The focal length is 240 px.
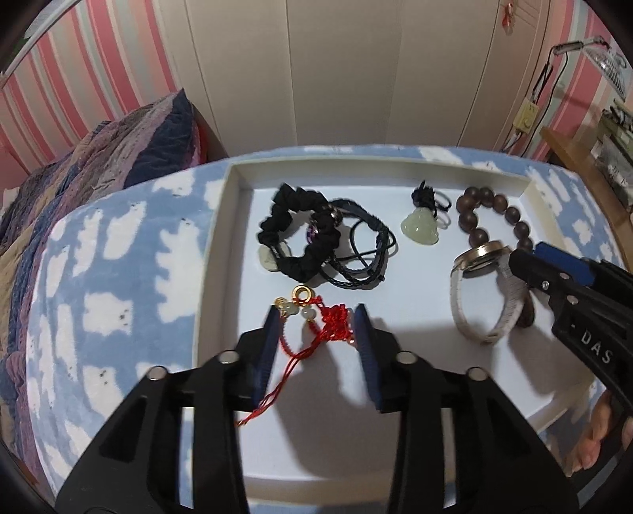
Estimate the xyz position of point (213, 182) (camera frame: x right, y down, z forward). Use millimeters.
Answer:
(-102, -70, 221)

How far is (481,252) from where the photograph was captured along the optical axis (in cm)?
14.2

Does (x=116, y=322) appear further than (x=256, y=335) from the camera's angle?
Yes

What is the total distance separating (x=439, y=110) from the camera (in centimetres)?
85.0

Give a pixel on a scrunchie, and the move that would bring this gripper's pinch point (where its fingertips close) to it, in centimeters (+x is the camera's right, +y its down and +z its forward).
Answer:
(297,237), offset (-1.5, -4.6, 5.9)

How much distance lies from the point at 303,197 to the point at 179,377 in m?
0.132

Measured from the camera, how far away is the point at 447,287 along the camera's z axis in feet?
0.558

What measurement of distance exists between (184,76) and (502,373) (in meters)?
1.050

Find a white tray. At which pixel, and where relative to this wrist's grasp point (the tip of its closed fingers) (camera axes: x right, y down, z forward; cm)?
[222, 237], offset (-6.5, -4.5, 3.1)

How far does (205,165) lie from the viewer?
23.3 cm

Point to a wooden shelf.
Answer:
(574, 158)

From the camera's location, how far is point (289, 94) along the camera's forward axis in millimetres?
762

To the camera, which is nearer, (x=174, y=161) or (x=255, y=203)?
(x=255, y=203)

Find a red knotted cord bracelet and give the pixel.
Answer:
(332, 324)

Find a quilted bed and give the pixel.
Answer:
[99,158]

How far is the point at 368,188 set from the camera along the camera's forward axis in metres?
0.216

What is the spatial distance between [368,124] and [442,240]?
0.914 meters

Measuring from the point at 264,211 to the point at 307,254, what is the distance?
0.221ft

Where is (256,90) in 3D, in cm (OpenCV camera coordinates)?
(-21.4, -58.5, 72.5)

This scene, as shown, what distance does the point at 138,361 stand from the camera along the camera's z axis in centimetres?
13.7

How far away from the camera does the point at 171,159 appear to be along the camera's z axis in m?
0.609

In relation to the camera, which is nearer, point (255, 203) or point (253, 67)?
point (255, 203)
